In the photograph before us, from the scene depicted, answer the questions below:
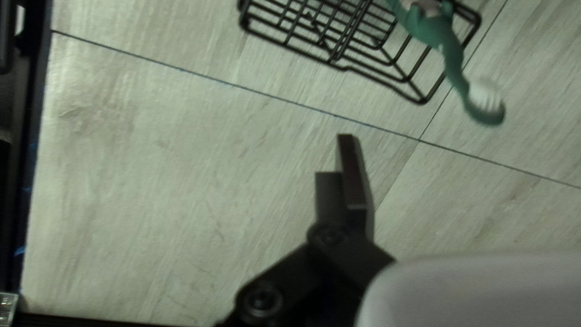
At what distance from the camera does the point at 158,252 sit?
1.449ft

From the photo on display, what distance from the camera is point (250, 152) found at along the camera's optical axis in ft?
1.269

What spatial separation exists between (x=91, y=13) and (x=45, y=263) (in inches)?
9.89

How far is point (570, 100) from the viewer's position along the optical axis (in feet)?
1.317

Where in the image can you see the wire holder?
(287,42)

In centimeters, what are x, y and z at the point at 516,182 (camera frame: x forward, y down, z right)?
(45.5, 2.0, 23.7)

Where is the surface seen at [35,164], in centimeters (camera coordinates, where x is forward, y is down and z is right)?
(36.8, 0.1, -20.6)

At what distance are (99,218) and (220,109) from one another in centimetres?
15.5

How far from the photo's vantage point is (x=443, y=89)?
1.230 feet

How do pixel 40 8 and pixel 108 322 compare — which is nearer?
pixel 40 8

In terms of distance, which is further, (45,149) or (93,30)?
(45,149)

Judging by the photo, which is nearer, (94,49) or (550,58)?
(94,49)

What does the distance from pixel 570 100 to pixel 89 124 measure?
1.382 feet

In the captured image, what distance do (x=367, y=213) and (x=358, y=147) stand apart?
31 millimetres

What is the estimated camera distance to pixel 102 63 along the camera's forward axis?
323 mm

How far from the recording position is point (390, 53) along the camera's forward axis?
34.9 cm

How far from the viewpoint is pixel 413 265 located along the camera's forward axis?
0.269ft

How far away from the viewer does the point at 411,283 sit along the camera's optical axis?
0.257ft
